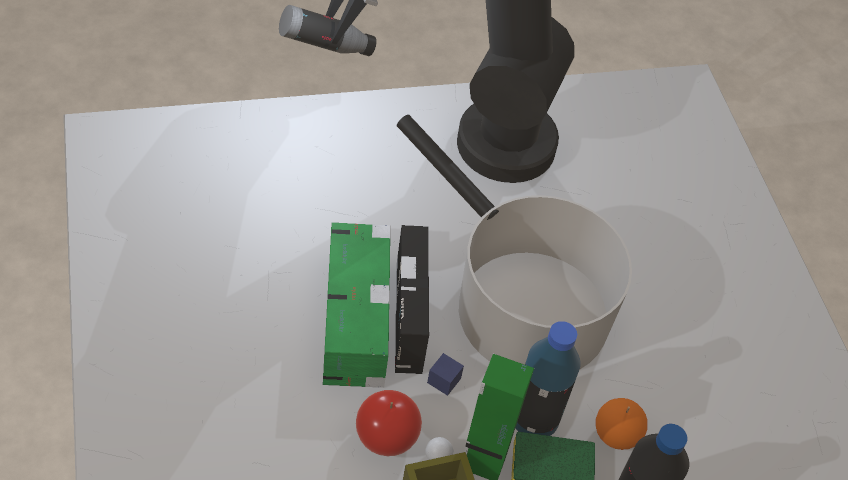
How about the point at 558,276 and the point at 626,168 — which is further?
the point at 626,168

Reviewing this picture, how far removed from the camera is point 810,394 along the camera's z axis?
1494 mm

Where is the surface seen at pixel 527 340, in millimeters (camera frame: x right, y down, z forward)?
(122, 118, 1407)

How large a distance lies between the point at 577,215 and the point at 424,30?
1.634 m

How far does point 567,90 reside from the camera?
1.786 m

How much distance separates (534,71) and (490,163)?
6.64 inches

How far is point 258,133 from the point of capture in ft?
5.493

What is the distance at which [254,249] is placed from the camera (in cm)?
155.0

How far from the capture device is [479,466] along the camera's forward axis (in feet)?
4.474

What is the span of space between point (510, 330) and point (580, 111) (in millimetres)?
481

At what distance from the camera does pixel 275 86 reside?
2881 mm

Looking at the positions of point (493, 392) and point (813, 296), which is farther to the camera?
point (813, 296)

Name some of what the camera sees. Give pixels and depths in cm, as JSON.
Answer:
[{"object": "box", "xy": [496, 415], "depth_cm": 127.0}]

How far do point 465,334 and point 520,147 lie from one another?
297 mm

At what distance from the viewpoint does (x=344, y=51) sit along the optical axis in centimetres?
168.0

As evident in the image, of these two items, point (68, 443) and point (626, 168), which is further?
point (68, 443)

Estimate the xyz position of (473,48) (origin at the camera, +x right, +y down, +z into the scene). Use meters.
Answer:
(0.125, -0.484, 3.030)

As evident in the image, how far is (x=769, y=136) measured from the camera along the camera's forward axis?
115.63 inches
